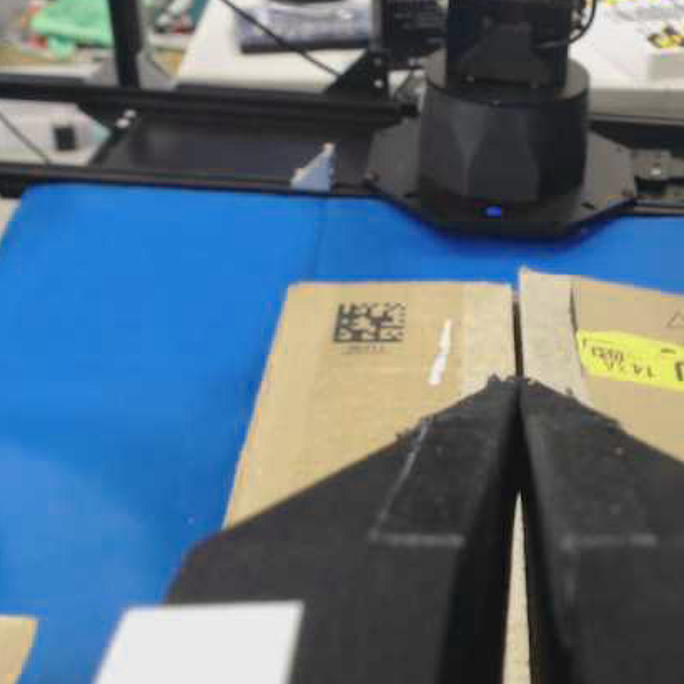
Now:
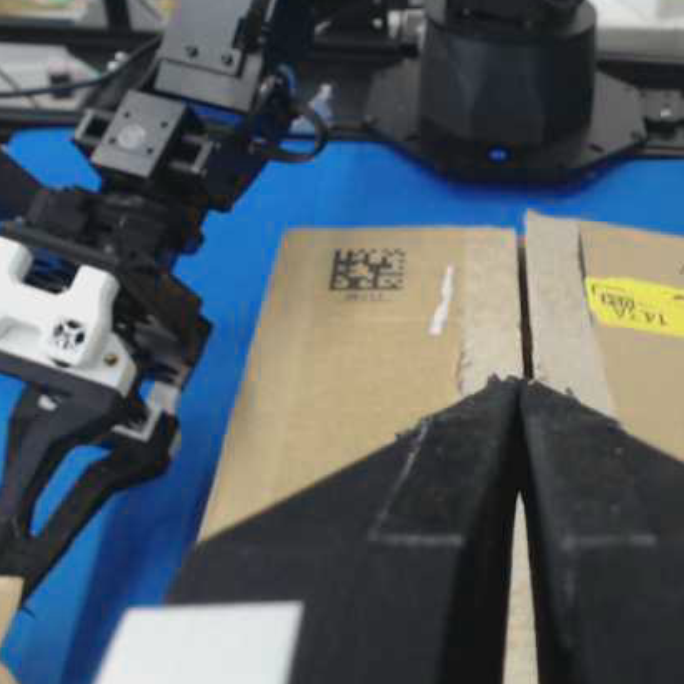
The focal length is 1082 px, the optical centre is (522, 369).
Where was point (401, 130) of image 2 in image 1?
[401, 187]
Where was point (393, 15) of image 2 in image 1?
[393, 76]
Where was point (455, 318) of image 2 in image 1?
[452, 370]
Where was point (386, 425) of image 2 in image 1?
hidden
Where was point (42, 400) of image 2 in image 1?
moved
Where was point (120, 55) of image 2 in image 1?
[130, 113]
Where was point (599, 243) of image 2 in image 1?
[590, 298]
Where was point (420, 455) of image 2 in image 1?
on the gripper
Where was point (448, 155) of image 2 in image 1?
[446, 212]
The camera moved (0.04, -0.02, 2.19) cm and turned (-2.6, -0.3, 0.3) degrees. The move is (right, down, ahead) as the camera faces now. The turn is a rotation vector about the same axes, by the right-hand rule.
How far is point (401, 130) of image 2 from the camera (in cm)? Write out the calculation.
In image 1: (401, 187)
Lens distortion: small
Without the rotation = (401, 187) rotated by (2.6, 0.3, -0.3) degrees = (405, 137)
Disparity in y = 137 − 130 = 7 px, too small to triangulate
Depth by eye ≈ 75.4 cm
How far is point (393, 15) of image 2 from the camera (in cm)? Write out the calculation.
In image 1: (393, 76)
Lens distortion: small
Without the rotation = (393, 76) rotated by (2.6, 0.3, -0.3) degrees = (395, 23)
Disparity in y = 23 − 15 = 8 px, too small to triangulate
Depth by eye ≈ 92.9 cm
